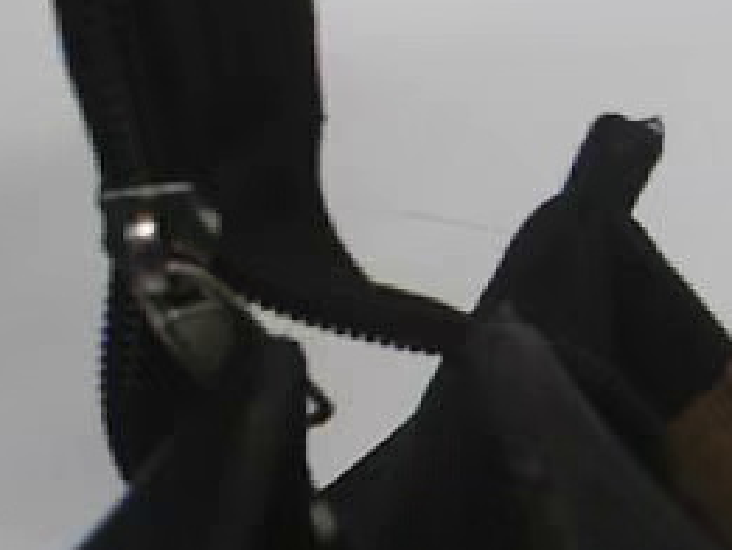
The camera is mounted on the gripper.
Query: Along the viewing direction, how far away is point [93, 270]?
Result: 37.2 centimeters
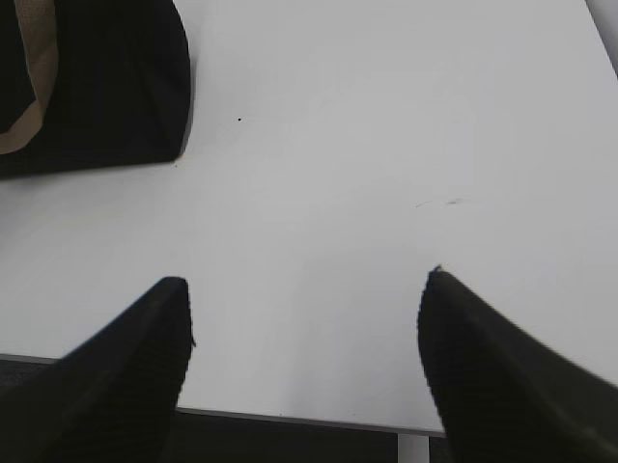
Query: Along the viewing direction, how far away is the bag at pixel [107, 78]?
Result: 37.7 centimeters
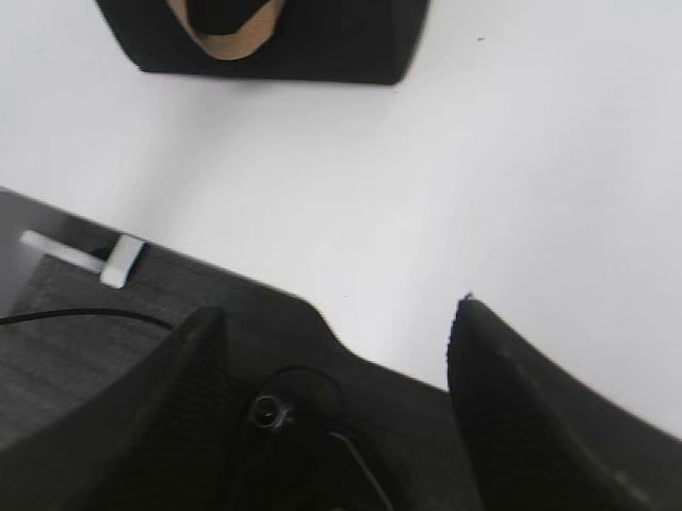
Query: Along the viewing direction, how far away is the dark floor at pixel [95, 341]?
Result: 125.8 centimeters
